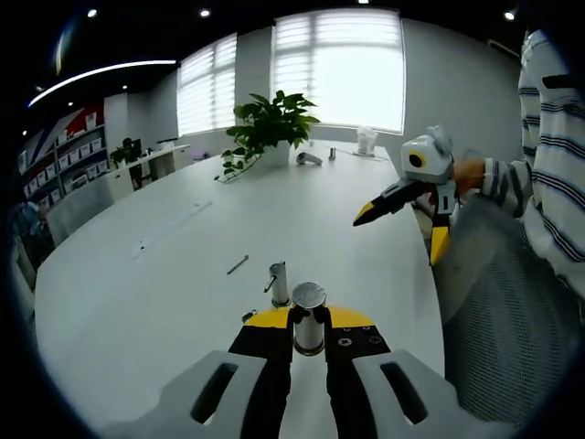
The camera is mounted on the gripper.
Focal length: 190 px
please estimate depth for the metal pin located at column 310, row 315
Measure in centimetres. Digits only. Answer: 10.0
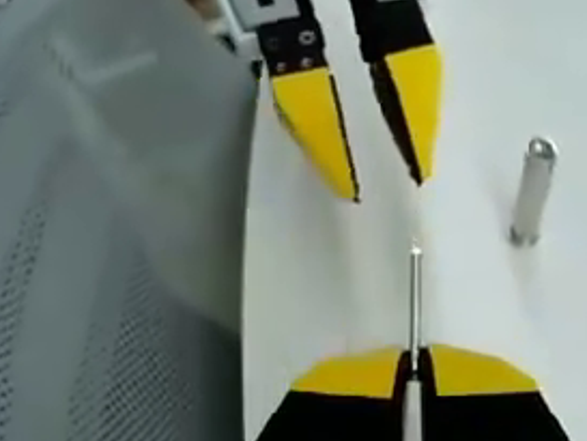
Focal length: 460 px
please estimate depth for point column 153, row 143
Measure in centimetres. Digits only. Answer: 25.2
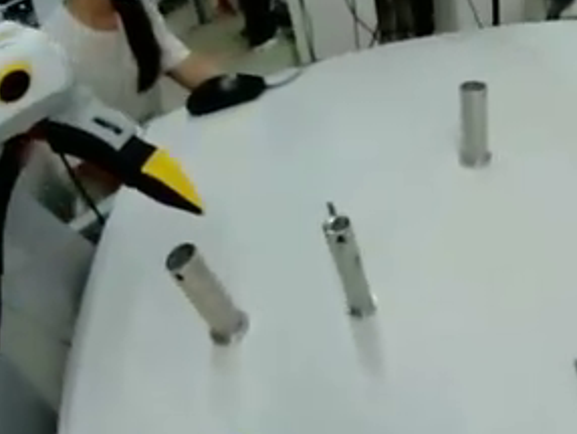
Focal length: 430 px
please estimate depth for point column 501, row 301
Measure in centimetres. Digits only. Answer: 20.6
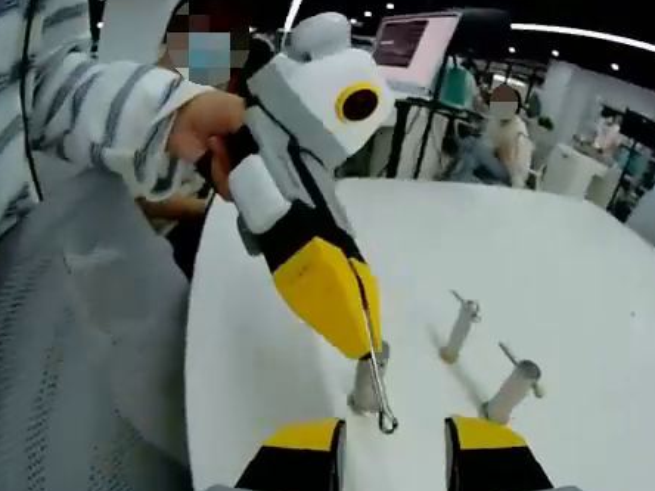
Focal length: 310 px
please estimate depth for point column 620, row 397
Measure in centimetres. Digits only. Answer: 18.5
